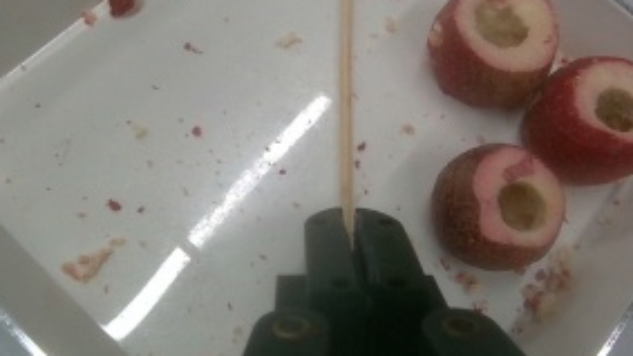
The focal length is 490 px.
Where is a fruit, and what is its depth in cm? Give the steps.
Location: (497, 207)
Endpoints: (438, 177), (556, 236)
Size in the image = √((556 - 438)² + (236 - 177)²) = 132 px
True size ≈ 2.8 cm
Depth = focal length · true size / size in the image = 490 · 2.8 / 132 = 10.4 cm
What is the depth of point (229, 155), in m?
0.12
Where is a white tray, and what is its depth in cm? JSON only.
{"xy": [30, 101], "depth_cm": 11.5}
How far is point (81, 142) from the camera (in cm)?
11.4
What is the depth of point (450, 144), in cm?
12.4
